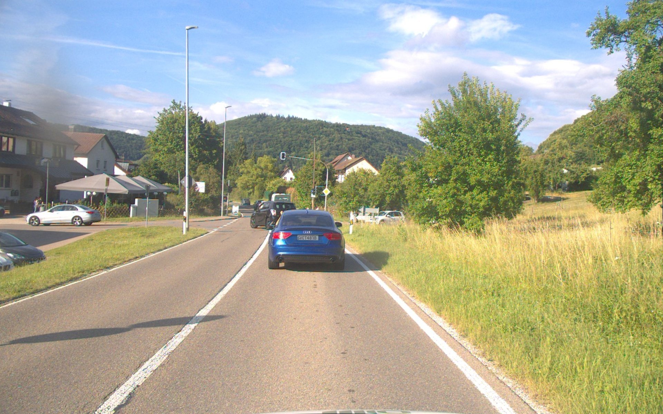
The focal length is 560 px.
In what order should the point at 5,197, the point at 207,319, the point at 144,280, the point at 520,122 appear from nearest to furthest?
the point at 207,319
the point at 144,280
the point at 520,122
the point at 5,197

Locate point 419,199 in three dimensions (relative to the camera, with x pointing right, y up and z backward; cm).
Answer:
(365, 19, -2478)

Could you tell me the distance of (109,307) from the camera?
809cm

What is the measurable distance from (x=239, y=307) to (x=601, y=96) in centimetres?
1768

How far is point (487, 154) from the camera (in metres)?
22.3

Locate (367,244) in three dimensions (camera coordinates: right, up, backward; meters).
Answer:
(1.09, -1.38, -19.64)

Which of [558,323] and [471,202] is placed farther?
[471,202]

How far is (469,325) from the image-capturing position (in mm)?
7226

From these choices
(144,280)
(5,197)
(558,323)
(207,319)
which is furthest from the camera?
(5,197)

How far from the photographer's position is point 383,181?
54.7 metres

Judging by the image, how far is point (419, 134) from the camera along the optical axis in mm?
23945

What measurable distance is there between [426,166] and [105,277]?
1486cm

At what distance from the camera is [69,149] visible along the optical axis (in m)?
62.3

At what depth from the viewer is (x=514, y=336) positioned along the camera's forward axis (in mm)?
6281

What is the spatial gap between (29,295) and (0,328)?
2.89 m

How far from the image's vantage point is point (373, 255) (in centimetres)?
1620

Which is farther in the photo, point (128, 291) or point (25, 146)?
point (25, 146)

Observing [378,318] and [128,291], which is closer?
[378,318]

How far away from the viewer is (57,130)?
63536mm

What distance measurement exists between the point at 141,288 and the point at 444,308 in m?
5.35

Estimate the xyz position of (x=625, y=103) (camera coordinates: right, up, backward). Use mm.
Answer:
(8853, 2932, -17133)

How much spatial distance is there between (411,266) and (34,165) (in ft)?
168

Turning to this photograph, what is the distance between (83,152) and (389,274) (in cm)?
6843
